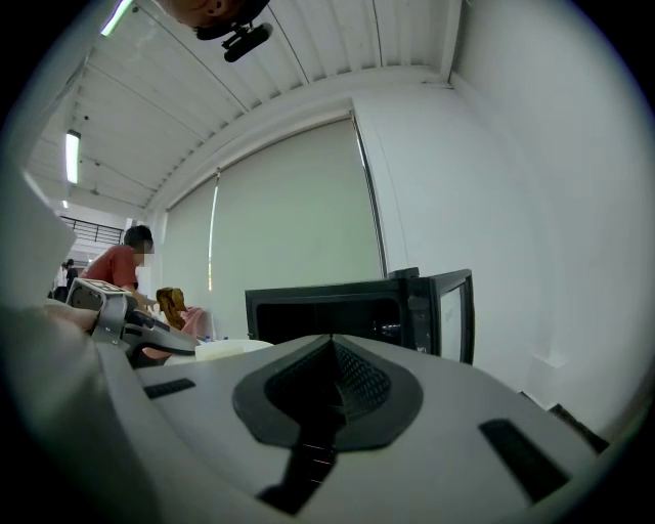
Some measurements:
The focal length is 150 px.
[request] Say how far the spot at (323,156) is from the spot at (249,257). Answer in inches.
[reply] About 44.1 in, straight-line.
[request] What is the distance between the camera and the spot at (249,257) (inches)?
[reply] That's 51.4 in.
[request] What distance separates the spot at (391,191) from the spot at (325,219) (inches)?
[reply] Roughly 20.1 in in a straight line.
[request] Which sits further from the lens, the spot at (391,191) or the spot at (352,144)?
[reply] The spot at (352,144) is deeper.
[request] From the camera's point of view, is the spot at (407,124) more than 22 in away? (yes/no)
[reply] Yes
